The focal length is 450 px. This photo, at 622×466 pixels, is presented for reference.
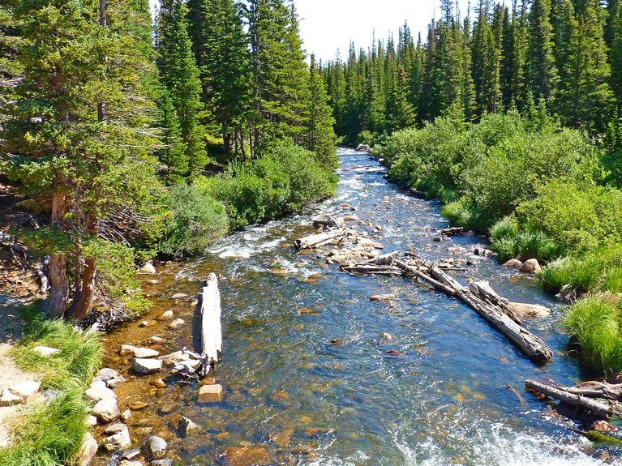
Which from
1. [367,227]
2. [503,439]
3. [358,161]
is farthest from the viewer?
[358,161]

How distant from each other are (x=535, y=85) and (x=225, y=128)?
45953mm

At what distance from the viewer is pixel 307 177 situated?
109 feet

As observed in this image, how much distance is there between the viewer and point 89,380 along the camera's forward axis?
456 inches

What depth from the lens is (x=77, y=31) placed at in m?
12.1

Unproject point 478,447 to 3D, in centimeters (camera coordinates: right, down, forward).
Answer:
(345, 443, 891)

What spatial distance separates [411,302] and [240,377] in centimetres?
720

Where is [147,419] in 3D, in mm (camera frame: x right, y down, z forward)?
(-3644, 4207, 10417)

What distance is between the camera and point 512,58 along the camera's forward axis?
231ft

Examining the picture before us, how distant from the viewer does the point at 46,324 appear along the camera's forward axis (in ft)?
41.2

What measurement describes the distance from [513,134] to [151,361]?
3644cm

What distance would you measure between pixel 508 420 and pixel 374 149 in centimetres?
6356

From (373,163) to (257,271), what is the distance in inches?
1858

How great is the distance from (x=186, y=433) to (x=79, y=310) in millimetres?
6040

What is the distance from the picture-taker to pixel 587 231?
58.2ft

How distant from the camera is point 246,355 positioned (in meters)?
13.3

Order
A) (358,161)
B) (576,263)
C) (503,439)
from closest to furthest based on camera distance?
(503,439)
(576,263)
(358,161)

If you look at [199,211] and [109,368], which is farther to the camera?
[199,211]

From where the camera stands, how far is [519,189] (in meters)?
24.4

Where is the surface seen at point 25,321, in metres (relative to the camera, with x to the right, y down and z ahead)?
(-7.75, 2.42, 12.93)

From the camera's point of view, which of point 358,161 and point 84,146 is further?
point 358,161

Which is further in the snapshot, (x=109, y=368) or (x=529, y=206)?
(x=529, y=206)

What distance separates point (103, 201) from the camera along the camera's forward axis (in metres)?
12.2
